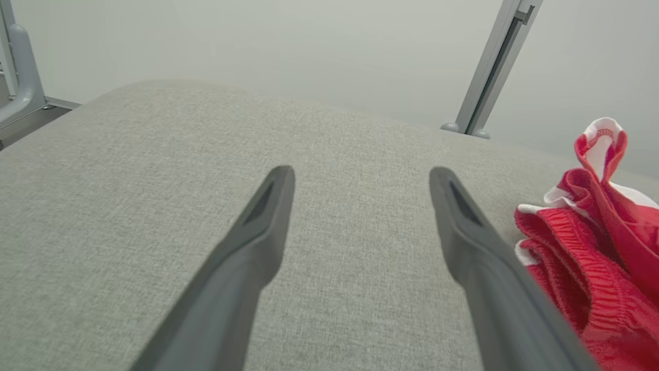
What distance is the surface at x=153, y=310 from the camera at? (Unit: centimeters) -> 21.4 cm
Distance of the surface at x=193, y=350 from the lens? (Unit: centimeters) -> 6.4 cm
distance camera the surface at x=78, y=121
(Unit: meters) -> 0.373 m
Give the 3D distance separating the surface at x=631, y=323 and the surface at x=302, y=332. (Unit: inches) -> 6.9 in
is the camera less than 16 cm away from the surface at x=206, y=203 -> Nope
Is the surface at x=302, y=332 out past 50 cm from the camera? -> Nope
